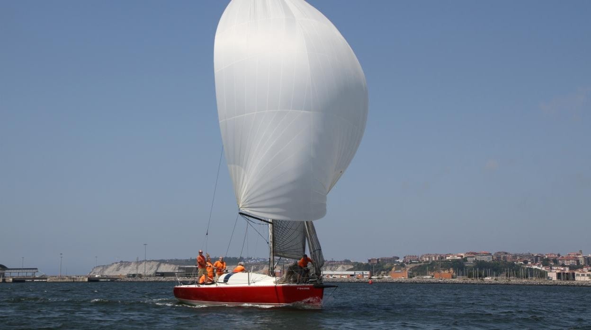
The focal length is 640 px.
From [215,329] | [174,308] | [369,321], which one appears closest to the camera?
[215,329]

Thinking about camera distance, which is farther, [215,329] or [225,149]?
[225,149]

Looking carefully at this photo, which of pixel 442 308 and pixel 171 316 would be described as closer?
pixel 171 316

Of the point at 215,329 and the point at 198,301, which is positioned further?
the point at 198,301

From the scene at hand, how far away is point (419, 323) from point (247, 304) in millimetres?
6512

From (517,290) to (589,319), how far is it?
142ft

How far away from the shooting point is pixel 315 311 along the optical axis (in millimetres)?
24250

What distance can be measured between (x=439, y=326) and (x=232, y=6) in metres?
15.0

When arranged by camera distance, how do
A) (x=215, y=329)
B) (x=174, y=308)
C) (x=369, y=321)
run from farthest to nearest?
(x=174, y=308)
(x=369, y=321)
(x=215, y=329)

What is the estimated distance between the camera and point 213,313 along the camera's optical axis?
23.5 meters

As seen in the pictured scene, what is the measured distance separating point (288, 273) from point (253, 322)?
4312 millimetres

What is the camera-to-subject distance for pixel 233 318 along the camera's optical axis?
21.7 meters

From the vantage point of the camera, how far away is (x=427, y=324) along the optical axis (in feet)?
73.6

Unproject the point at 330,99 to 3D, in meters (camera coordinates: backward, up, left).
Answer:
(-24.03, 2.49, -1.31)

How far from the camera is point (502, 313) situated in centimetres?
2880

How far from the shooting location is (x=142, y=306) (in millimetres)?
30266

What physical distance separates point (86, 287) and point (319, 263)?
4833 cm

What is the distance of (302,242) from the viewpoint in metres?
26.7

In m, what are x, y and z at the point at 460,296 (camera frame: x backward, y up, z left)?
(-48.00, -9.89, -12.38)

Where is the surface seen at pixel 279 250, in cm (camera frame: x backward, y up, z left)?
(-2609, -350, 65)

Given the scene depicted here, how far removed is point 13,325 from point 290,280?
984 cm

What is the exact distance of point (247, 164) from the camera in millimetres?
24484

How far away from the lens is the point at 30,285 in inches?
2921
